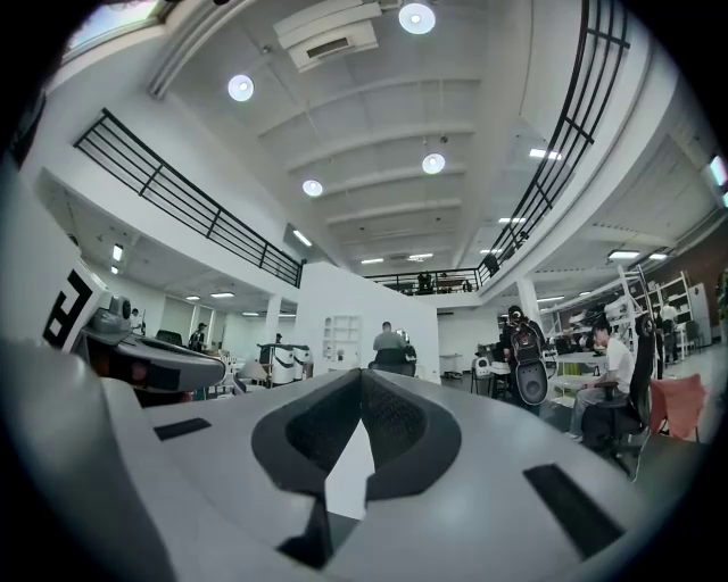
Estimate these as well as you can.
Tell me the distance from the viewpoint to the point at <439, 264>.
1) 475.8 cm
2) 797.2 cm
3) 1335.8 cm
2)

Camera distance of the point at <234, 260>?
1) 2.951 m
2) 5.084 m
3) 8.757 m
1)

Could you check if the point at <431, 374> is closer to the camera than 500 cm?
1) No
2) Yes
2)

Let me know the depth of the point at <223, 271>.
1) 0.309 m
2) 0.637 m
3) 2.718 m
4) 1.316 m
3)

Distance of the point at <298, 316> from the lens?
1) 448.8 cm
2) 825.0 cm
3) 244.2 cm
1)

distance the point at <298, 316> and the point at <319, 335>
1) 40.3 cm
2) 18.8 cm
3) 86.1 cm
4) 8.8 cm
3)

